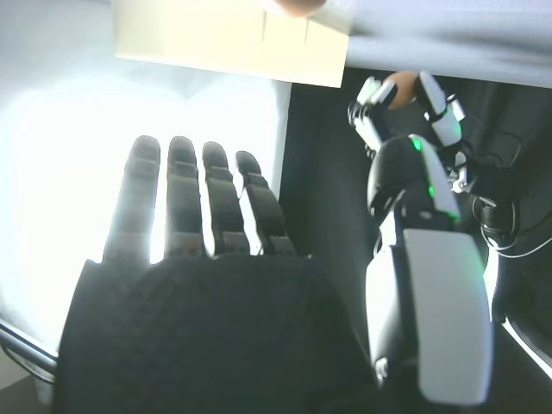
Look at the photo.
Q: I want to know how far the point at [530, 91] is from the camera. Answer in a sentence.
A: I'd say 57.1 cm.
Q: What's the spatial distance between the point at [288, 179] and the point at [496, 141]? Tell me briefly.
A: Looks like 51.2 cm.
Q: What's the camera's distance to the point at [423, 13]? Answer in a sentence.
A: The camera is 25.1 cm from the point at [423, 13].
Q: What's the z-distance of the point at [335, 35] from the camera? Answer in a sentence.
A: It's about 37.4 cm away.
